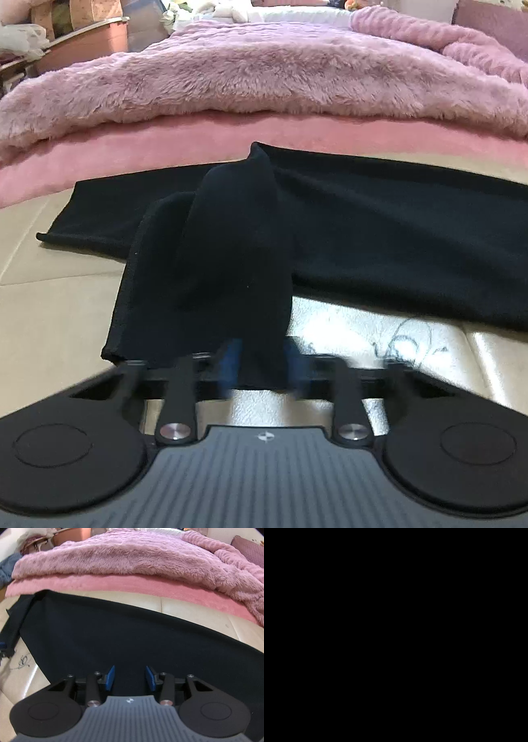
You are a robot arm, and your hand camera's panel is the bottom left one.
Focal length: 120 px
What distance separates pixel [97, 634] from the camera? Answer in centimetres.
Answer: 17.7 centimetres.
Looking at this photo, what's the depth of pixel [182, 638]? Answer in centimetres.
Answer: Its depth is about 16.7 centimetres.
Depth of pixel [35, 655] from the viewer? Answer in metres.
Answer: 0.160 metres, roughly.
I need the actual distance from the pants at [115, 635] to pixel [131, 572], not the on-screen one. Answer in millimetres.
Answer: About 236 millimetres.
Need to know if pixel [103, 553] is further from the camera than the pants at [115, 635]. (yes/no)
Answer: Yes.
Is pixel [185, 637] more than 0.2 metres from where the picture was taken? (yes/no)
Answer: No.
